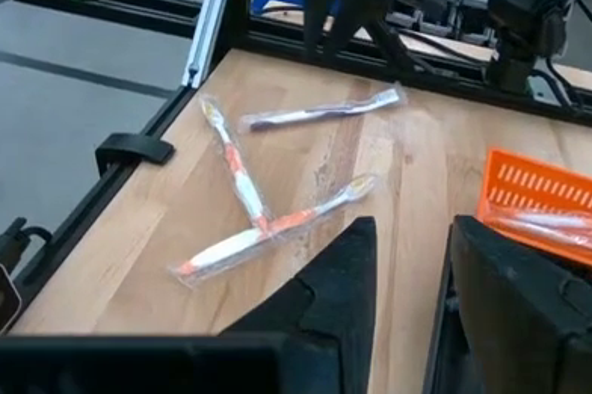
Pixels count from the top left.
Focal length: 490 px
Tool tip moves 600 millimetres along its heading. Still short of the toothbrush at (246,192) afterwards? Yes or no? no
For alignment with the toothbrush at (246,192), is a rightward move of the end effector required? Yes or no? no
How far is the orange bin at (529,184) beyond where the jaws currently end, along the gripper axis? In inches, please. For the fingertips to be even with the orange bin at (529,184), the arm must advance 12.1 inches.
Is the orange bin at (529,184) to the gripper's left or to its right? Horizontally, the orange bin at (529,184) is offset from the gripper to the right.
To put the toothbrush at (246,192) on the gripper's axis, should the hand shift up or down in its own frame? In the end effector's frame, the vertical direction toward the toothbrush at (246,192) is down.
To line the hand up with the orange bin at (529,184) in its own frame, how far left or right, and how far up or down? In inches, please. To center the orange bin at (529,184) on the tool axis, the gripper moves 5.4 inches right and 5.1 inches down.
